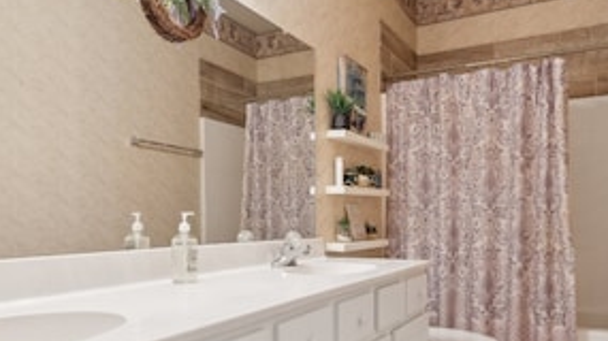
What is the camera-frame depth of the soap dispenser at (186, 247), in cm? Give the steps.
Opposite edges: (183, 211), (186, 282)
Real span parallel to the image plane ≈ 20.4 cm
Span in the image = √((186 − 183)² + (282 − 211)²) = 71 px
Focal length ≈ 490 px
Depth = focal length × real span / span in the image = 490 × 20.4 / 71 = 140.8 cm
